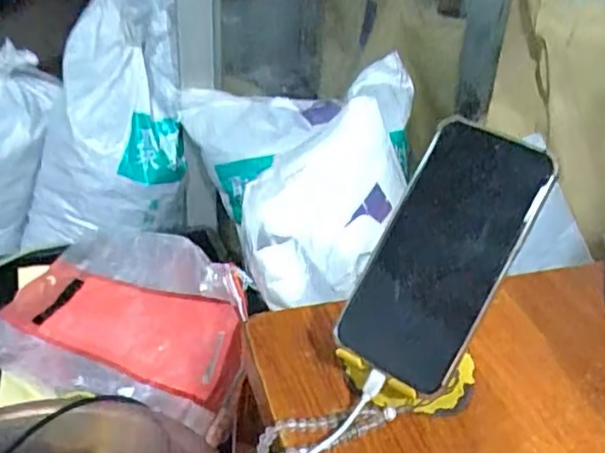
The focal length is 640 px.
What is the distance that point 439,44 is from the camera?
1309mm

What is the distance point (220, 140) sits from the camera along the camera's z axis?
1072mm

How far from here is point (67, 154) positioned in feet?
3.593

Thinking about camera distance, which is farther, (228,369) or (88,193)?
(88,193)

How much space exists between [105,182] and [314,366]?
2.365 ft

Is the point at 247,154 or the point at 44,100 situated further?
the point at 44,100

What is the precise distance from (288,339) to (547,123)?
69.0 centimetres

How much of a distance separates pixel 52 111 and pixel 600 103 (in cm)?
97.6

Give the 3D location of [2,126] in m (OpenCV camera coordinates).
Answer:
(-0.484, -0.161, 1.035)

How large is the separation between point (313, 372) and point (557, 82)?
82.3cm

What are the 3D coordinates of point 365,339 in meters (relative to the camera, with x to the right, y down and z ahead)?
(0.040, 0.072, 0.409)

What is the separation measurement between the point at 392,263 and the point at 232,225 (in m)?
0.747

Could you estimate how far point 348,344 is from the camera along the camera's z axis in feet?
1.362

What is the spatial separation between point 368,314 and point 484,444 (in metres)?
0.110

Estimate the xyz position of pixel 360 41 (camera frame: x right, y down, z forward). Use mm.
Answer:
(125, -397, 1375)

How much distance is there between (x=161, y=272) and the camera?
2.993ft

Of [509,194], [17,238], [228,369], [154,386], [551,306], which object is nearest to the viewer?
[509,194]

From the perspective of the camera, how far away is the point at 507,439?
41.4 centimetres

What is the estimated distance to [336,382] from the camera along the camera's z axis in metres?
0.444

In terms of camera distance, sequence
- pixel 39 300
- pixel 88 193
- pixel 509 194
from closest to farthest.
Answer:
1. pixel 509 194
2. pixel 39 300
3. pixel 88 193

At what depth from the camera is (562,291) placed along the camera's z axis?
0.577m

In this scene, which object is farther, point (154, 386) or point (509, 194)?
point (154, 386)

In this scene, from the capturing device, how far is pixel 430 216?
0.412m
